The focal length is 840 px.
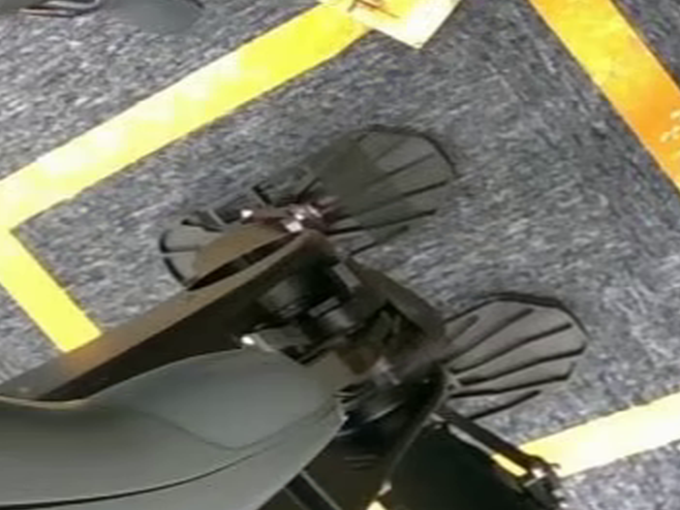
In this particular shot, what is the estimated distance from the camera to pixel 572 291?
672 millimetres

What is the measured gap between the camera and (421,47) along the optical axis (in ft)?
1.682

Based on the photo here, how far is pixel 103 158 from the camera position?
1.851ft

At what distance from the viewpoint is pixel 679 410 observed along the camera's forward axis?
77.5cm

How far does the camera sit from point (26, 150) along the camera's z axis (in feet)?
1.838

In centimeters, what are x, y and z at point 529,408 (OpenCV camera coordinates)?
(17.0, 13.6, 77.0)

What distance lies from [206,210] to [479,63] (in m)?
0.215

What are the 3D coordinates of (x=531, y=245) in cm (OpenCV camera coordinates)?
(14.3, -0.8, 63.4)

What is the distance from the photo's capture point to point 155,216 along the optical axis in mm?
598

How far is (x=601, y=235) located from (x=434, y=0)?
24.0cm

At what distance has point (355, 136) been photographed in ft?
1.815

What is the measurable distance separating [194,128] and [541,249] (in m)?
0.275

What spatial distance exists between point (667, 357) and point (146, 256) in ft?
1.462

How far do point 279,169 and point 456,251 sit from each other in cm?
15.3

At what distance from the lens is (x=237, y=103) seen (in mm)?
536

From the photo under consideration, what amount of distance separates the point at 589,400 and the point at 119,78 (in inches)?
19.72

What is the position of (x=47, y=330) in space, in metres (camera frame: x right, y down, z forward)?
(-0.237, 0.060, 0.675)

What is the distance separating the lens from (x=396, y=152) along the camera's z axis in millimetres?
562
